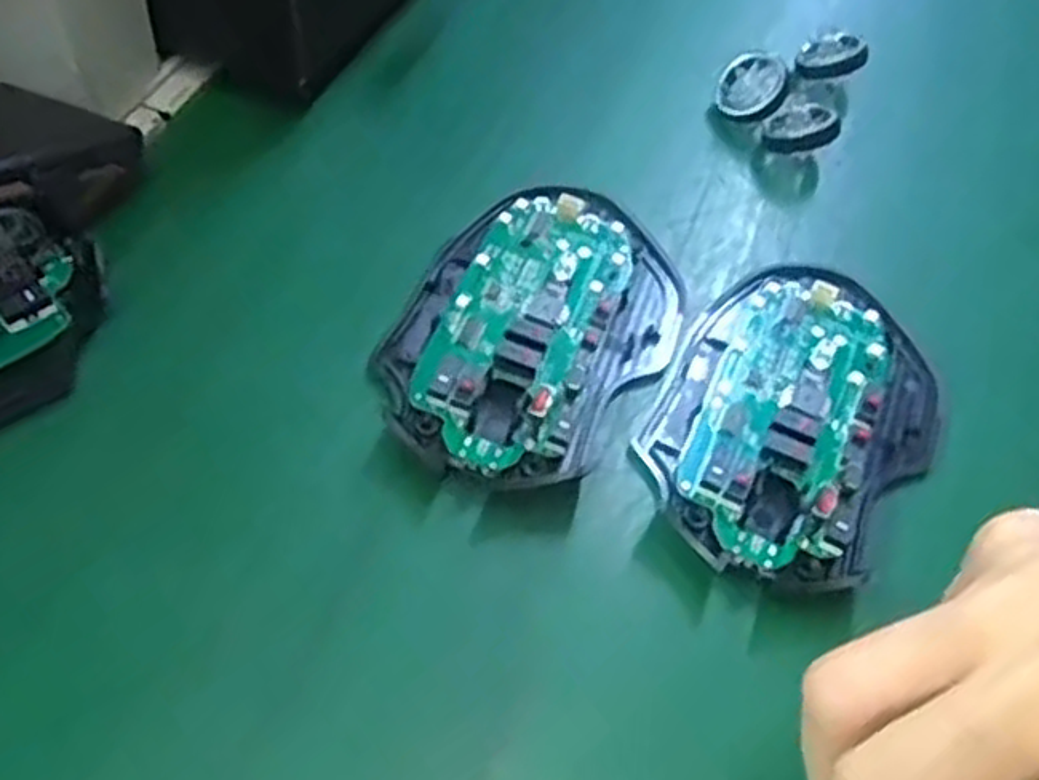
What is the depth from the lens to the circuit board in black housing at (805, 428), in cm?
28.4
